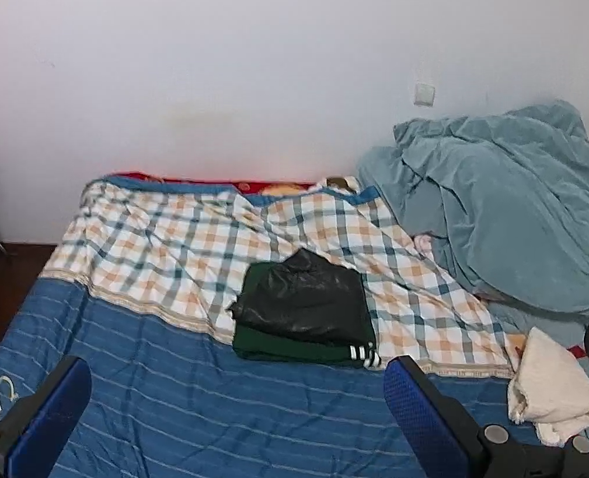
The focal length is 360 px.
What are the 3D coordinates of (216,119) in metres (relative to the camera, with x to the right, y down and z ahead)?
(-0.253, -0.408, 1.148)

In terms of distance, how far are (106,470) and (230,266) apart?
0.60 meters

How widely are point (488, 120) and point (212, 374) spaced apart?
1062 millimetres

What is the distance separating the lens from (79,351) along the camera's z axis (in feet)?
2.19

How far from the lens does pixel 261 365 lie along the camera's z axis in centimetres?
71.2

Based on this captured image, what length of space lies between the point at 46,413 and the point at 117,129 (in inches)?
51.03

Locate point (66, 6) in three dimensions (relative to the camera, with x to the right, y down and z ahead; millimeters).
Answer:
(-706, -798, 816)

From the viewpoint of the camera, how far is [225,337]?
2.496 ft

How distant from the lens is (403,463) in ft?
1.83

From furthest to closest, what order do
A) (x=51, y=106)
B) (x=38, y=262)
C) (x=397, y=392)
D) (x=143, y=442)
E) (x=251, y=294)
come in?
(x=38, y=262), (x=51, y=106), (x=251, y=294), (x=143, y=442), (x=397, y=392)

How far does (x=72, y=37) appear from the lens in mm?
894

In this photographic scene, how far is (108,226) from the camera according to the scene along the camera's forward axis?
1.00 m

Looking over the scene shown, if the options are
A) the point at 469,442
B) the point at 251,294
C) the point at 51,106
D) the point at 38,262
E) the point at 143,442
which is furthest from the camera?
the point at 38,262

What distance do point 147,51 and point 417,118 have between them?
92.5 cm

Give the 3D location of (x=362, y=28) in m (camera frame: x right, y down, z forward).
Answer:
(0.235, -0.643, 0.956)

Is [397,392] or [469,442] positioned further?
[397,392]

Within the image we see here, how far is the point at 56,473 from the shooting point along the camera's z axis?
44.4 centimetres

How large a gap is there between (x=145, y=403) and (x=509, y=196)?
971mm

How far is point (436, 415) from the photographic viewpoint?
0.08 m

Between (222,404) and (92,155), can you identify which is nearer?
(222,404)

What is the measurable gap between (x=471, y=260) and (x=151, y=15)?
3.820 feet

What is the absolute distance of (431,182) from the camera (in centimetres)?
98.8

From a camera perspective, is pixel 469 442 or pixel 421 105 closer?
pixel 469 442
